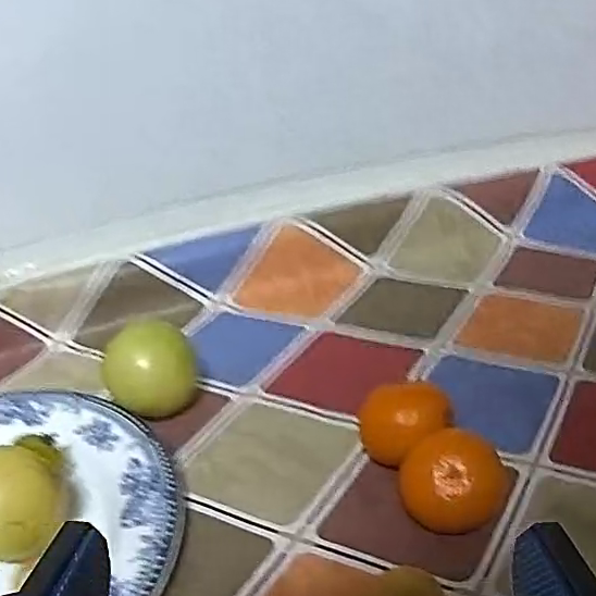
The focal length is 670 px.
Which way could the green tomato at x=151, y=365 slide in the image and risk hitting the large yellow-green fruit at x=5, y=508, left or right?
left
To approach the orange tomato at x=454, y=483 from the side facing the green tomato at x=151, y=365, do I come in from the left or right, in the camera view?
left
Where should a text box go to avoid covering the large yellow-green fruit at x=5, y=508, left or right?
right
